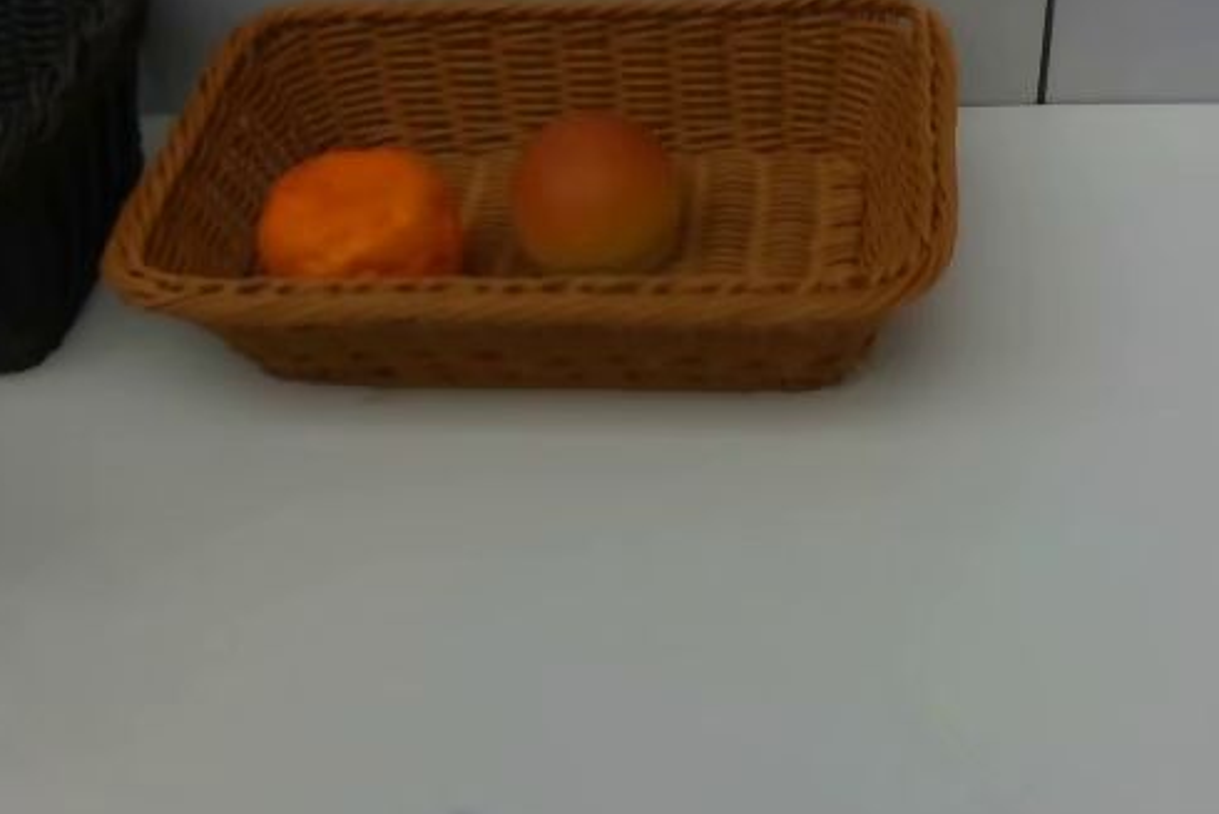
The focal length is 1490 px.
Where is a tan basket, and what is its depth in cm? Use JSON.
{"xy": [804, 108], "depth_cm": 62.8}
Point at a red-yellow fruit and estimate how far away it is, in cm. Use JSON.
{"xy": [598, 192], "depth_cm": 55.4}
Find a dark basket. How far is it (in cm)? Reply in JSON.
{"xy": [23, 18], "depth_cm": 62.9}
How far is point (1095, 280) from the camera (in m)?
0.580
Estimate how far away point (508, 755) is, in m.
0.453
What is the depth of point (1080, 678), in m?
0.453
